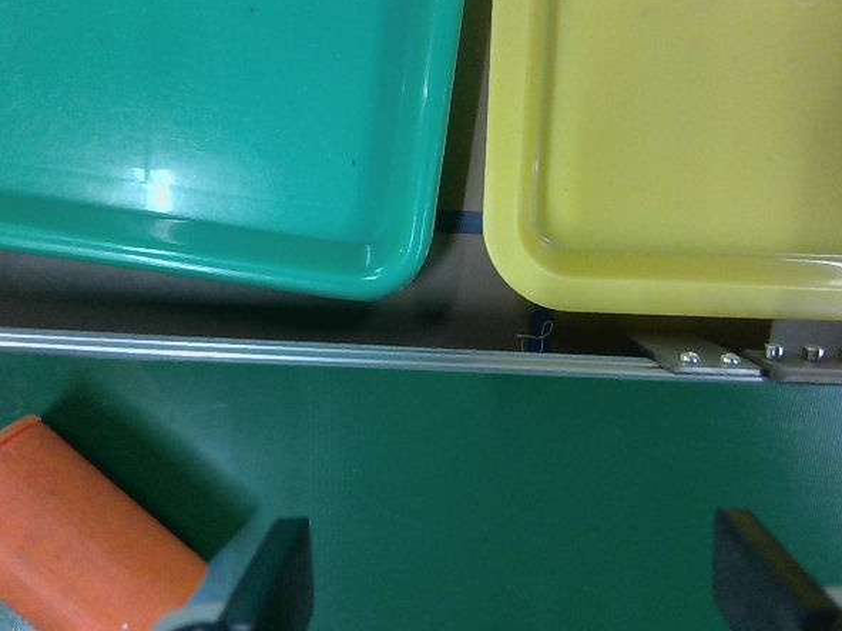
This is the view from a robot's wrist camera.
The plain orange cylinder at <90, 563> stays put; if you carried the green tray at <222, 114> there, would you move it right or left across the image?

left

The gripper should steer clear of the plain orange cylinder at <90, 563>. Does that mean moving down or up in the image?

up

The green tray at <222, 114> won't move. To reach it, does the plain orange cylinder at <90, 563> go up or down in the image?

up

